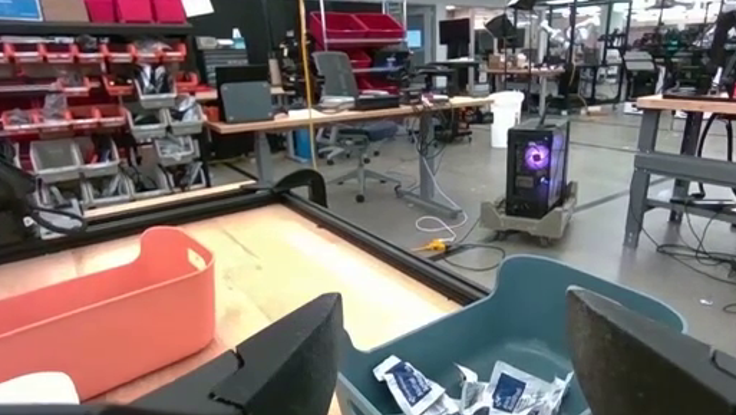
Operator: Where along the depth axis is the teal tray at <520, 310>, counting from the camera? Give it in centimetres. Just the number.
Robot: 37
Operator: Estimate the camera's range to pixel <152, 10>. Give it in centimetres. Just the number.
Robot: 229
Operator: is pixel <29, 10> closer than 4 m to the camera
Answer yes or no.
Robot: Yes
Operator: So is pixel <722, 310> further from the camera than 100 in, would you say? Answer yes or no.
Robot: No
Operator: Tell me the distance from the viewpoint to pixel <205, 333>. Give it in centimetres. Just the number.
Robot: 41
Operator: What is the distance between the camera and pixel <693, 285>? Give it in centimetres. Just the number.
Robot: 212
